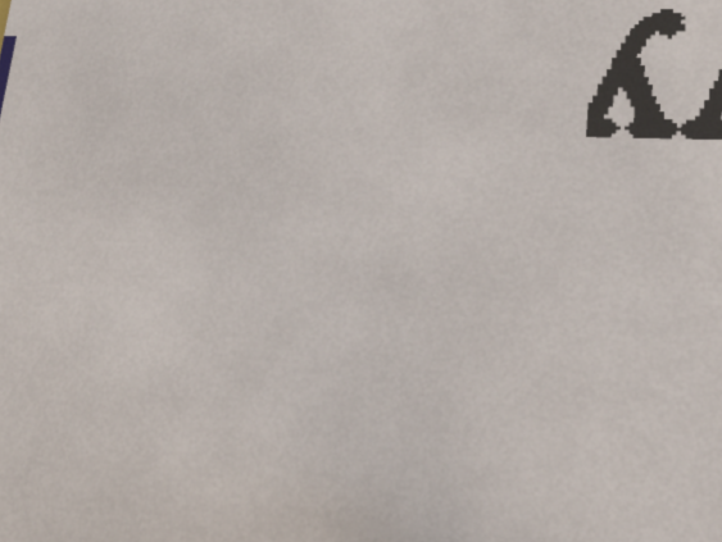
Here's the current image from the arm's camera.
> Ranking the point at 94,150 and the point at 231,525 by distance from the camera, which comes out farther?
Between the point at 94,150 and the point at 231,525, the greater distance from the camera belongs to the point at 94,150.
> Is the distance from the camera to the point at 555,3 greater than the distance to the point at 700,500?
yep
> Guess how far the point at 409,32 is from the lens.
The range from the camera to the point at 409,32 is 12.8 cm.
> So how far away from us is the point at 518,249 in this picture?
The z-distance from the camera to the point at 518,249 is 11.6 cm.
